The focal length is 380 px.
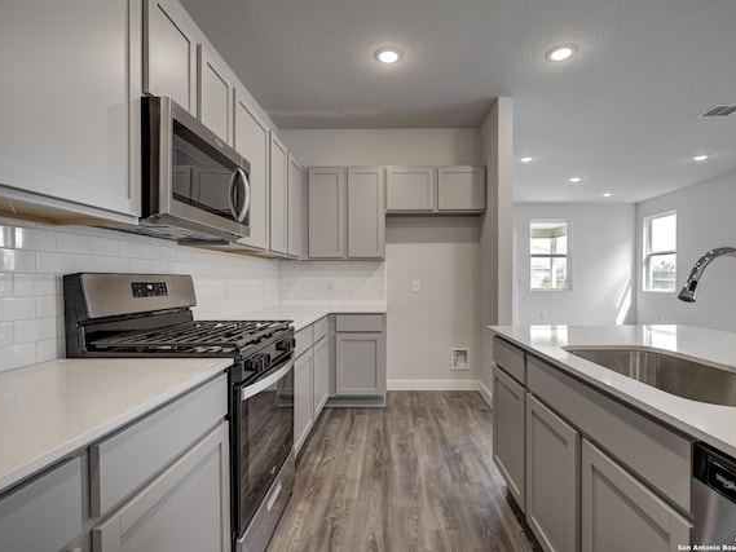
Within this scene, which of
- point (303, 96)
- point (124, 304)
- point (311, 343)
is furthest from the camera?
point (303, 96)

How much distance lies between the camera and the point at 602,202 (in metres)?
7.36

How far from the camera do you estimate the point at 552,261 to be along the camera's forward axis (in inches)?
299

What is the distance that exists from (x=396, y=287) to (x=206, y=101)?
2558 millimetres

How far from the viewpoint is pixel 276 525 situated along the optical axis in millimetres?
1749

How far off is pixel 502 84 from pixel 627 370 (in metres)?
2.33

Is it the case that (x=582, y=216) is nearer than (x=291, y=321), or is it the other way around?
(x=291, y=321)

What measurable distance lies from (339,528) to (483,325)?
94.7 inches

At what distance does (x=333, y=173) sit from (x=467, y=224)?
144 centimetres

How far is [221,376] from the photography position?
1255 millimetres

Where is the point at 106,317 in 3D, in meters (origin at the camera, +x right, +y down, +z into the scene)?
(-0.98, 0.15, 1.45)

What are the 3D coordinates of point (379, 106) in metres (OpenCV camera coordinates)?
(0.11, -1.50, 3.38)

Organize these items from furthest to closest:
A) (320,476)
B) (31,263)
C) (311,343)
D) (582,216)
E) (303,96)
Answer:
(582,216), (303,96), (311,343), (320,476), (31,263)

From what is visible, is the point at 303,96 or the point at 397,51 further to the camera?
the point at 303,96

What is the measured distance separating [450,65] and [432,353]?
8.51 ft

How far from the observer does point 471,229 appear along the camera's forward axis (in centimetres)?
387

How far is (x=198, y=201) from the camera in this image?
1556 mm

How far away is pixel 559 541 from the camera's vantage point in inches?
50.6

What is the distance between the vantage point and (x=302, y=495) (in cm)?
205

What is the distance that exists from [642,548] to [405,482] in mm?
1460

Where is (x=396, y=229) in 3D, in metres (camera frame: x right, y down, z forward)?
(0.30, -0.48, 3.93)

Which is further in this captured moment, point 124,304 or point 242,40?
point 242,40

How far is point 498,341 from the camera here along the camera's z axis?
2.03 meters
